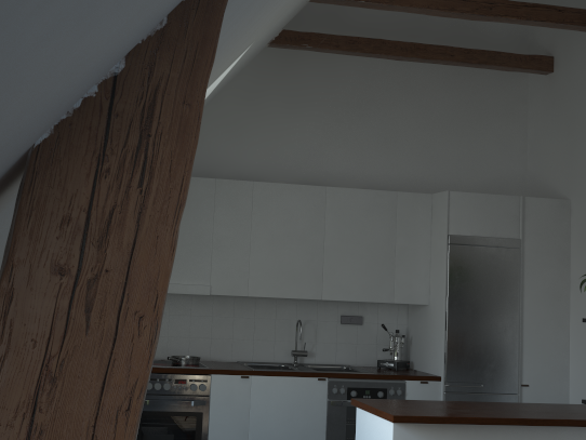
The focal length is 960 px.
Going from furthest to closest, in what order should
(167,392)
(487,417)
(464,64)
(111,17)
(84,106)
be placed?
(464,64), (167,392), (487,417), (84,106), (111,17)

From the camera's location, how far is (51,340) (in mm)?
850

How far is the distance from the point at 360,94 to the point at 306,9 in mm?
876

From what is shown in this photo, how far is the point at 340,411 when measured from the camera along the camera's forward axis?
7.33 metres

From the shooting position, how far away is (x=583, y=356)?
25.0 feet

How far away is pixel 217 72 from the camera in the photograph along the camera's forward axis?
11.3ft

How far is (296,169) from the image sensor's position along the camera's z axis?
814 centimetres

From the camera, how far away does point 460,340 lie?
7.56m

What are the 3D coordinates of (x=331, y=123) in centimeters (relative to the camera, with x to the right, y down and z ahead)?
(33, -83, 823)

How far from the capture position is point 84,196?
0.86 m

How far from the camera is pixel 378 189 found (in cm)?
830

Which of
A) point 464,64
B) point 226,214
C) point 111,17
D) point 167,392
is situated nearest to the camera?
point 111,17

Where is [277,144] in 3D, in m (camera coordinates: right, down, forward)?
(-0.13, -0.64, 8.11)

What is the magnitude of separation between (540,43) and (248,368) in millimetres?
3877

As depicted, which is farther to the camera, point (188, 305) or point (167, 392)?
point (188, 305)

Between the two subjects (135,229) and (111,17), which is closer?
(111,17)

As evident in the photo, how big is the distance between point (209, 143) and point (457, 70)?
2347 millimetres

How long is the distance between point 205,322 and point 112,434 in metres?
7.06

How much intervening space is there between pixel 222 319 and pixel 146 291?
709 centimetres

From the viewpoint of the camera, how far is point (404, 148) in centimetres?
838

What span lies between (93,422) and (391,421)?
4285mm

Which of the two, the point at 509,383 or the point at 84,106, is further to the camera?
the point at 509,383

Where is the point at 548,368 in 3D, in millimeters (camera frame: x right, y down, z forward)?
(2024, 1170, 7765)
